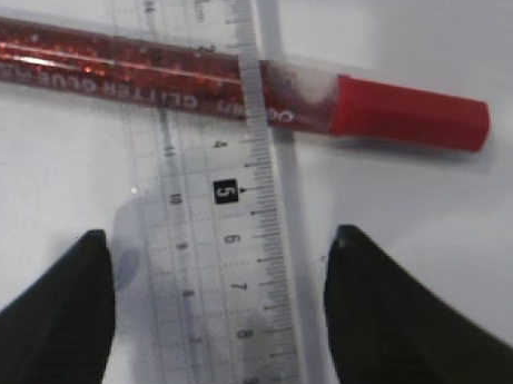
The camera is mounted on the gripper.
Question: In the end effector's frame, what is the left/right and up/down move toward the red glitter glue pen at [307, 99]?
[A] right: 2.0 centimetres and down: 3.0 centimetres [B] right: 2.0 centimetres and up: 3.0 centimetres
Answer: [B] right: 2.0 centimetres and up: 3.0 centimetres

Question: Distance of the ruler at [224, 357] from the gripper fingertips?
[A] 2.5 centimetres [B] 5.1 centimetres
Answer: [A] 2.5 centimetres

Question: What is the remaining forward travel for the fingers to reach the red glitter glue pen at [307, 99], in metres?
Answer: 0.009 metres

